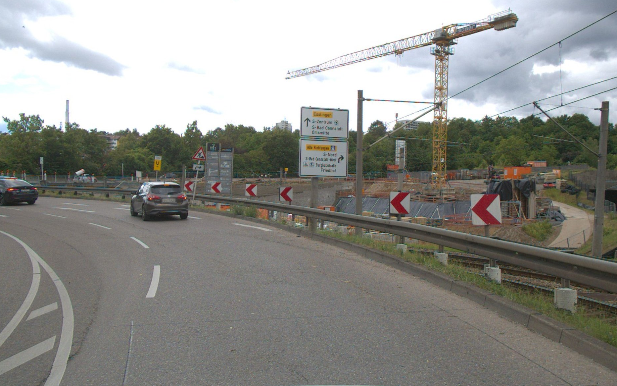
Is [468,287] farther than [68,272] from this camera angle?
No

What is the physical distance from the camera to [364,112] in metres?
18.8

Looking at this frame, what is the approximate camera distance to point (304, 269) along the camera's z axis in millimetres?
9736

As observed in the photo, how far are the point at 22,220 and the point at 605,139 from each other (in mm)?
23988

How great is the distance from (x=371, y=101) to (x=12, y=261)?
1228 centimetres

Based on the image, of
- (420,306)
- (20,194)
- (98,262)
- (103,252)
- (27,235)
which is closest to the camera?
(420,306)

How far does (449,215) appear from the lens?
209ft

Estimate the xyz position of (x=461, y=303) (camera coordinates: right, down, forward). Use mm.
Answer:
(1978, 1362, 6888)

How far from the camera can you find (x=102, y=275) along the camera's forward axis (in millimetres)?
9361

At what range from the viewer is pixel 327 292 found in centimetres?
769

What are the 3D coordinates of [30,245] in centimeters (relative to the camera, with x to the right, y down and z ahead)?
(-728, 130, 1413)

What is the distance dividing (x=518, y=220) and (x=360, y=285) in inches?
2347

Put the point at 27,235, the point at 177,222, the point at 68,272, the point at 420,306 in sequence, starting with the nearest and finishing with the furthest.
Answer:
the point at 420,306 → the point at 68,272 → the point at 27,235 → the point at 177,222

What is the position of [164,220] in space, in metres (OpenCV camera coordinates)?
(-6.02, 1.08, 22.36)

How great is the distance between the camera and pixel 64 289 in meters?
8.14

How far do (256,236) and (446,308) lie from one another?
32.9 ft

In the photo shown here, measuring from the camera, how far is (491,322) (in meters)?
5.96

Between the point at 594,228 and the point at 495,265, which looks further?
the point at 594,228

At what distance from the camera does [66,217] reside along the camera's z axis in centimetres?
2406

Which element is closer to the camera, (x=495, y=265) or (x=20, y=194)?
(x=495, y=265)

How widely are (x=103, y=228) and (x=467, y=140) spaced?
13.8m

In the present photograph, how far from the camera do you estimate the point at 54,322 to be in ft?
20.6

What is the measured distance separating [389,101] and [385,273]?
1092cm
